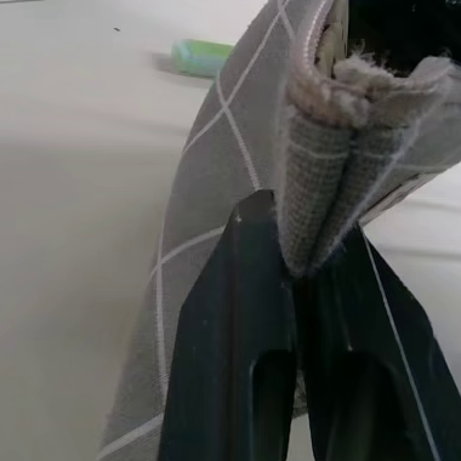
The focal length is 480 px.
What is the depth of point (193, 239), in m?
0.114
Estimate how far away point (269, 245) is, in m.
0.068
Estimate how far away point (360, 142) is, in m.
0.056
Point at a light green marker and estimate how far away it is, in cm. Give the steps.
Location: (204, 57)
Endpoints: (198, 77), (203, 40)
Size in pixels = √((203 − 198)² + (77 − 40)²) = 37 px
True size ≈ 2.4 cm
Distance = focal length × true size / size in pixels = 480 × 2.4 / 37 = 31.1 cm
